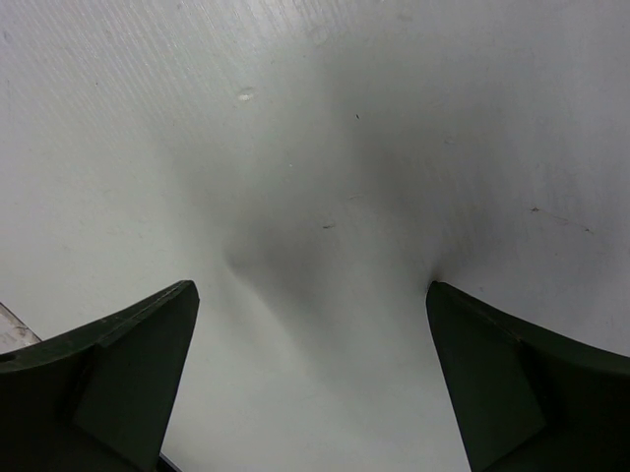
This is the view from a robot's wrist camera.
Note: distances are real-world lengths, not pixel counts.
Now find how far the spot at (321, 358) is from the spot at (122, 223). 11.1 cm
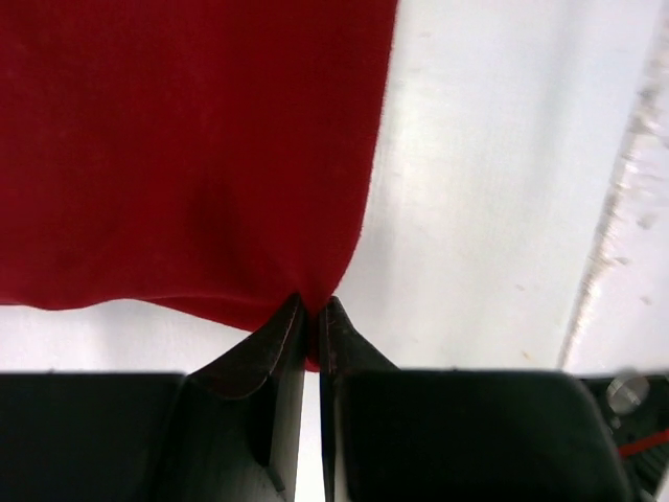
Now find how far the spot at (600, 161) is from the spot at (263, 31). 18.2 cm
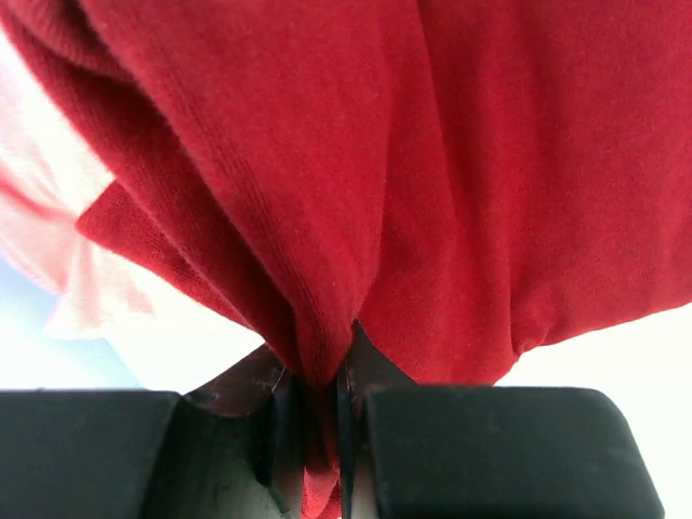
Now find how far the spot at (480, 25) is from the spot at (17, 380). 40.2 cm
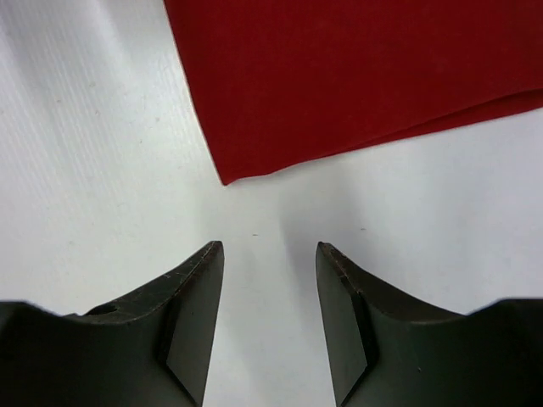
Now find how far the spot at (309, 156) is from the spot at (259, 288). 9.6 cm
